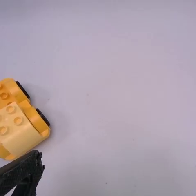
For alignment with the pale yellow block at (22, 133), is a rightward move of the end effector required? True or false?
False
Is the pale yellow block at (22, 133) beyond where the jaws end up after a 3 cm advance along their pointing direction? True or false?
True
